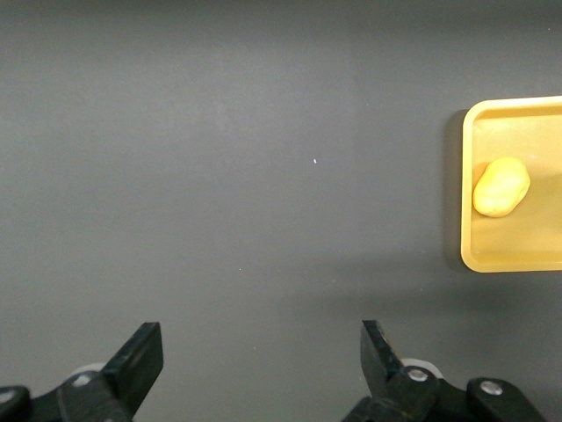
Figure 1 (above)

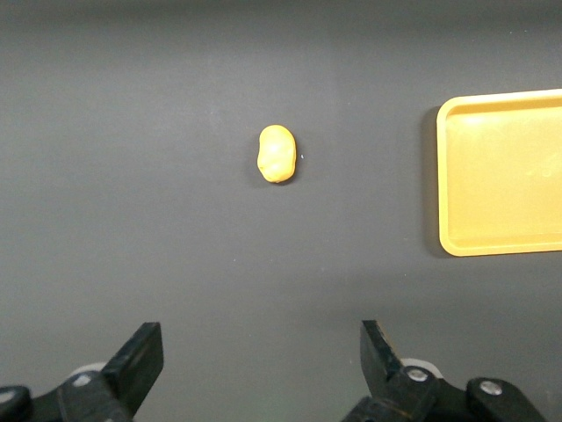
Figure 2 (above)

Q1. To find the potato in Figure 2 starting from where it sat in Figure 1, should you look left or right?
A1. left

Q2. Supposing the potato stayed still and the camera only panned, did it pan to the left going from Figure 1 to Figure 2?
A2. no

